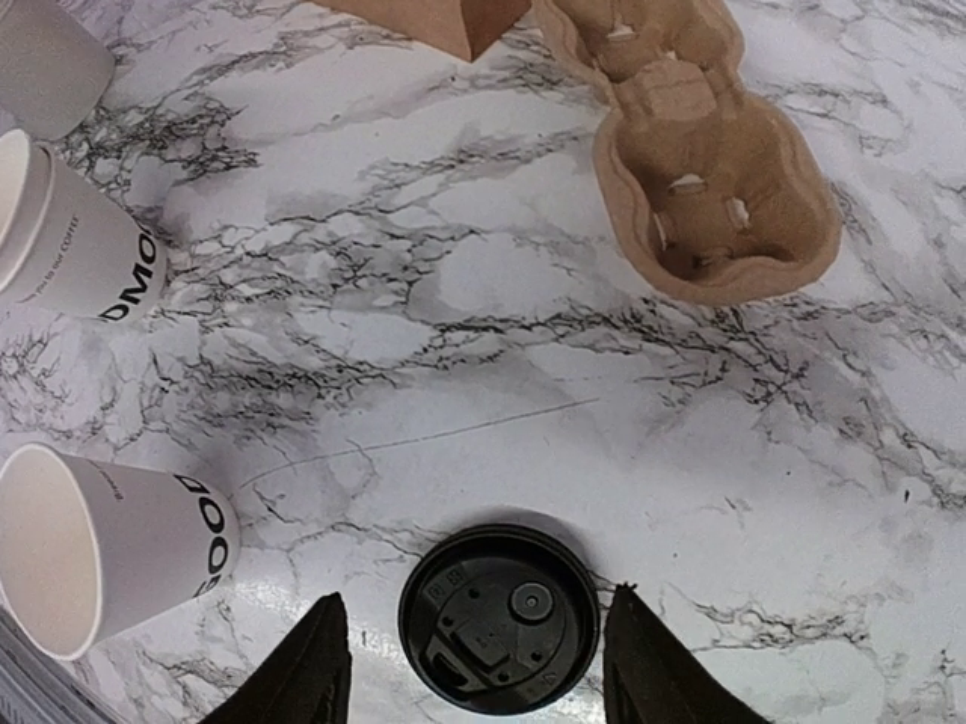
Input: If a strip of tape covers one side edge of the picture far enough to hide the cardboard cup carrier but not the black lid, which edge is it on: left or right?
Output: Right.
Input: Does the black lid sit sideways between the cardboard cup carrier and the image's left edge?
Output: Yes.
